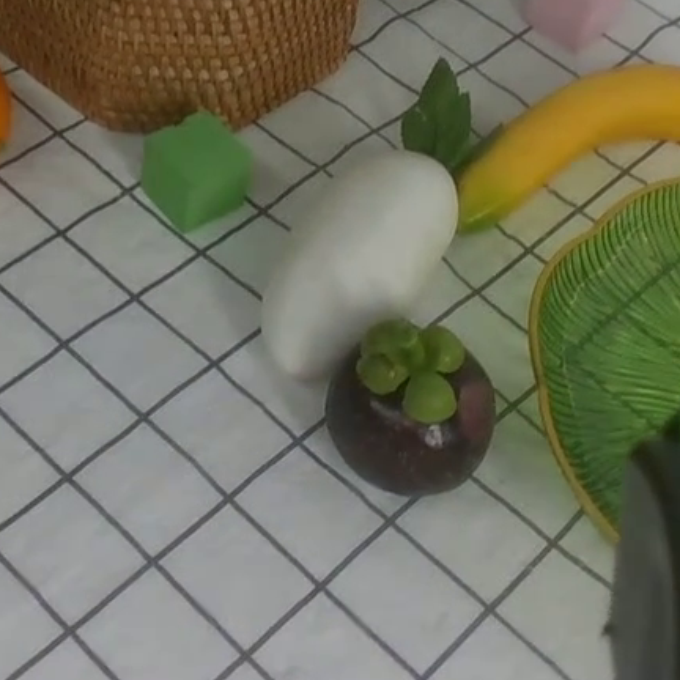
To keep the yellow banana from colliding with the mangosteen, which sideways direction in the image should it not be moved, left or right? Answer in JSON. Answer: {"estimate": "left"}
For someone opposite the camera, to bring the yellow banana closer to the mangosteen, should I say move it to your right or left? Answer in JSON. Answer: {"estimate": "right"}
